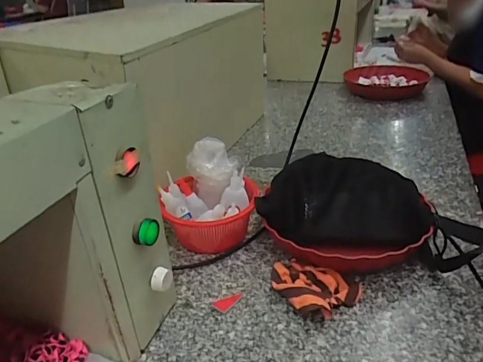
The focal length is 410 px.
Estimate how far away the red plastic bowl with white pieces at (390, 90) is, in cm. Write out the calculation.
Edge pixels: (343, 79), (429, 79)
True size ≈ 26.2 cm
Size in pixels = 429 − 343 = 86 px
Distance from the camera = focal length × true size / size in pixels = 410 × 26.2 / 86 = 124.9 cm
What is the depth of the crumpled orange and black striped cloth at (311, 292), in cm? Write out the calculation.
Edge pixels: (271, 273), (360, 298)
True size ≈ 11.7 cm
Size in pixels = √((360 − 271)² + (298 − 273)²) = 92 px
Distance from the camera = focal length × true size / size in pixels = 410 × 11.7 / 92 = 52.1 cm
